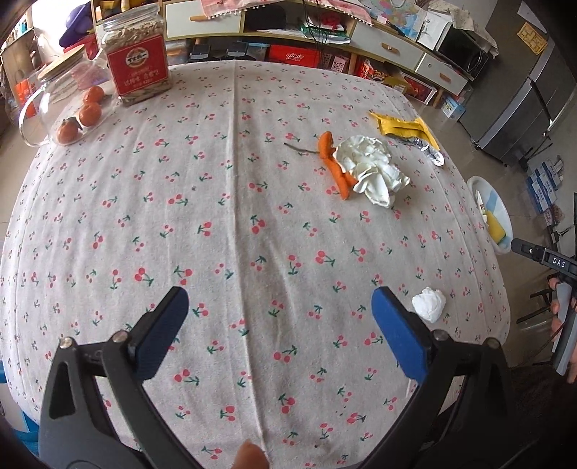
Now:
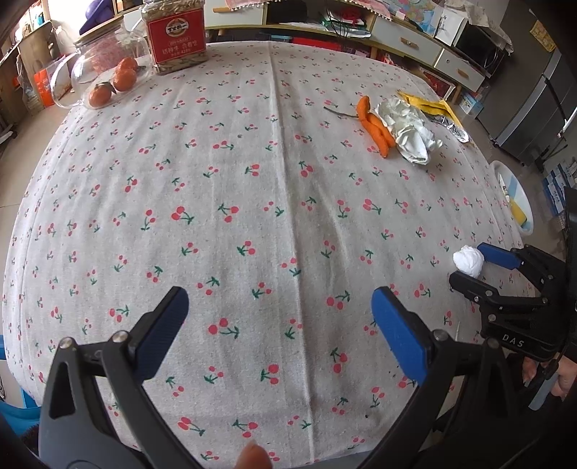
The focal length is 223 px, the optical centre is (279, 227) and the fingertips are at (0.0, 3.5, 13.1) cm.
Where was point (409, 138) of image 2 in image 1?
[371, 181]
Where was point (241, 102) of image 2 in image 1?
[197, 145]
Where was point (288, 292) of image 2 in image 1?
[238, 349]
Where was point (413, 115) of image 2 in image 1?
[379, 152]
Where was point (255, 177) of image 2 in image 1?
[207, 237]
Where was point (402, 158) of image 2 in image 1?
[365, 197]
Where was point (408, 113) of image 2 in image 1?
[372, 150]
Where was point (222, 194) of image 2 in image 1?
[177, 256]
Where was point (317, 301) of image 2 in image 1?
[264, 356]
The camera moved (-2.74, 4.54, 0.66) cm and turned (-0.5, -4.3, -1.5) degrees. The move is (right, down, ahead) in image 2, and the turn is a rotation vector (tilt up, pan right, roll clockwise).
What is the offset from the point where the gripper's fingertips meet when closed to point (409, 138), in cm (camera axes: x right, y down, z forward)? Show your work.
In image 1: (371, 181)
Lens distortion: too large to triangulate
Estimated depth: about 17.8 cm
Right of the camera: about 12.8 cm
Down from the camera: about -8.6 cm
Offset = (right, down, depth) - fingertips = (12.8, -8.6, 17.8) - (0.0, 3.5, 13.1) = (12.8, -12.1, 4.7) cm
Between the fingers? no
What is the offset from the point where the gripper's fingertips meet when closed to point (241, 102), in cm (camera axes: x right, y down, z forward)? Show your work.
In image 1: (197, 145)
Lens distortion: too large to triangulate
Estimated depth: about 21.8 cm
Right of the camera: about -4.2 cm
Down from the camera: about -13.8 cm
Offset = (right, down, depth) - fingertips = (-4.2, -13.8, 21.8) - (0.0, 3.5, 13.1) = (-4.2, -17.3, 8.7) cm
Between the fingers? no
